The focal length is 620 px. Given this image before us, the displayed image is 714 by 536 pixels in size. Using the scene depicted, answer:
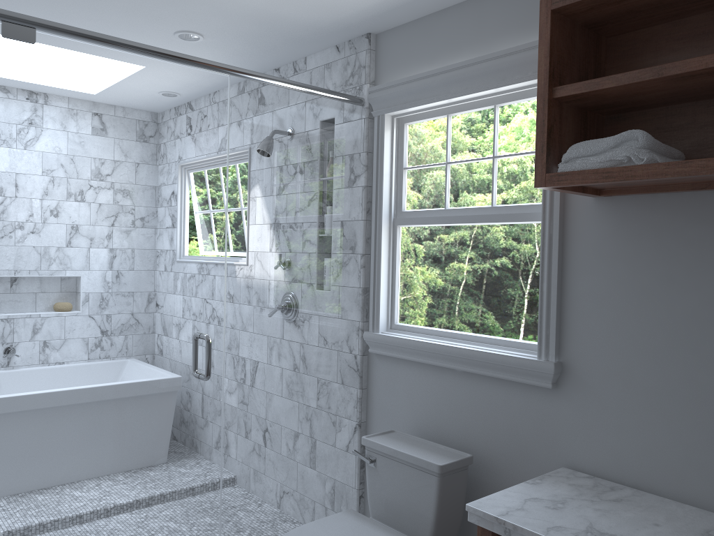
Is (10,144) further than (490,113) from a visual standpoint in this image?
No

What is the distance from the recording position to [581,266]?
7.04ft

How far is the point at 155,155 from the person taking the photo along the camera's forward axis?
704cm

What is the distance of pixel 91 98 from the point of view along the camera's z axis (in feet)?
22.2

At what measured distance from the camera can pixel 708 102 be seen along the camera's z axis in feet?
5.99

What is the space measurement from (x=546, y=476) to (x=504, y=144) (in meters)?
13.7

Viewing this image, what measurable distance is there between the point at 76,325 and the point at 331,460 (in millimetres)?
2691

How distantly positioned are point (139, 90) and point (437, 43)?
5.02 meters

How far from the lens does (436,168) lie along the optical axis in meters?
15.4

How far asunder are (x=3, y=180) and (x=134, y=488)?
3308 mm

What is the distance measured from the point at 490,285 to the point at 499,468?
12216mm

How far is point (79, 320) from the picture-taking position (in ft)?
19.0

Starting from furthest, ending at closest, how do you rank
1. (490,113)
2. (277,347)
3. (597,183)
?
(490,113) > (277,347) > (597,183)

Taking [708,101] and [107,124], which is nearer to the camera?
[708,101]

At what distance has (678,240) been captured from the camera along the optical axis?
1.90 m

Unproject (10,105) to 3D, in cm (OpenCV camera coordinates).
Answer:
(-354, -167, 633)

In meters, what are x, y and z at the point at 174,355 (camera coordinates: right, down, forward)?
(-1.76, 0.85, 5.98)

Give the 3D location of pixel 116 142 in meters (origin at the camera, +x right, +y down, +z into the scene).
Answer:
(-2.65, -1.38, 6.81)

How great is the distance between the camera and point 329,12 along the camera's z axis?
270 cm

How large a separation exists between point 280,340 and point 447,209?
322 centimetres

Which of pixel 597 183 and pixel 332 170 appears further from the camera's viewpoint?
pixel 332 170

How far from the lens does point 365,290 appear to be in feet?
9.71

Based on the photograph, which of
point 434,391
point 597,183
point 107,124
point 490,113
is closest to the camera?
point 597,183
